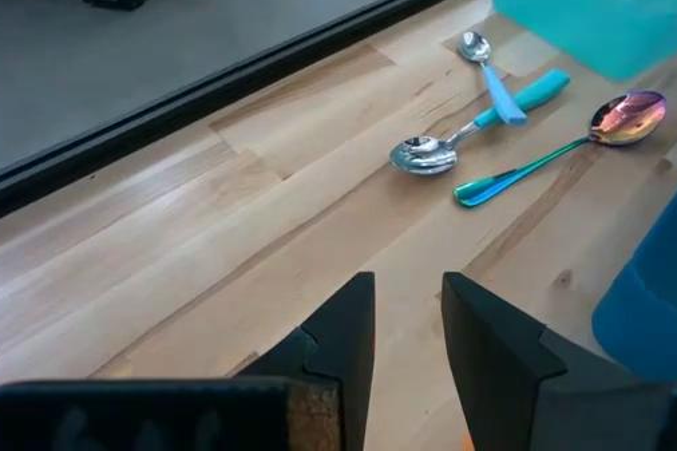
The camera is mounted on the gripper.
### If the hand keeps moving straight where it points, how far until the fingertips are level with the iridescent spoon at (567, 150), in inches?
9.2 in

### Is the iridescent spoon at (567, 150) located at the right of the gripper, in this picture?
yes

